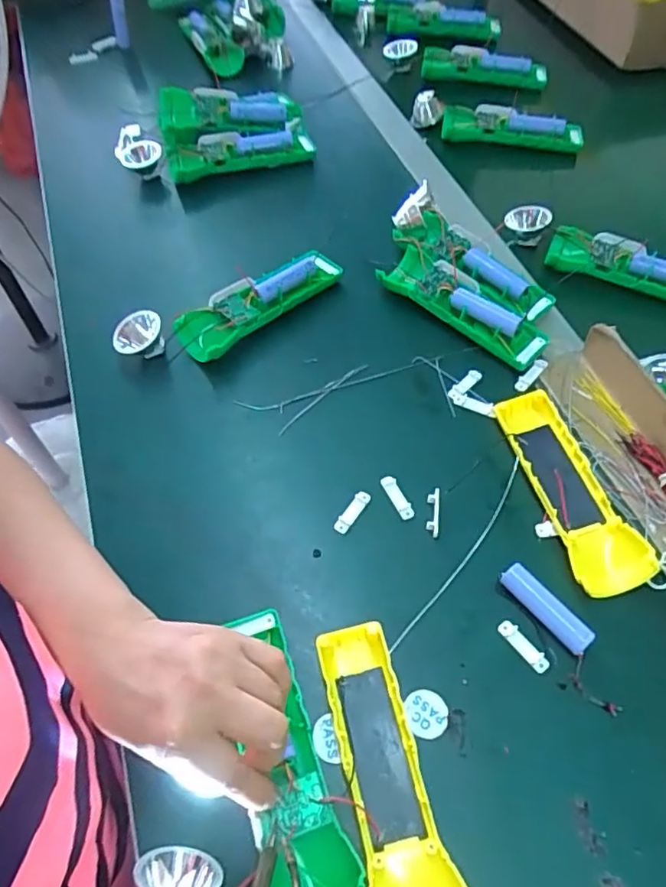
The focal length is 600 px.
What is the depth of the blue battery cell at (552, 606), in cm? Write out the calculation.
Endpoints: (507, 569), (587, 648)
Real size ≈ 7.4 cm
Size in the image = √((587 − 507)² + (648 − 569)²) = 112 px
Depth = focal length × real size / size in the image = 600 × 7.4 / 112 = 39.6 cm
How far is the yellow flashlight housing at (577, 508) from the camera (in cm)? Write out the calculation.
Endpoints: (530, 391), (628, 593)
Real size ≈ 16.4 cm
Size in the image = √((628 − 530)² + (593 − 391)²) = 225 px
Depth = focal length × real size / size in the image = 600 × 16.4 / 225 = 43.7 cm
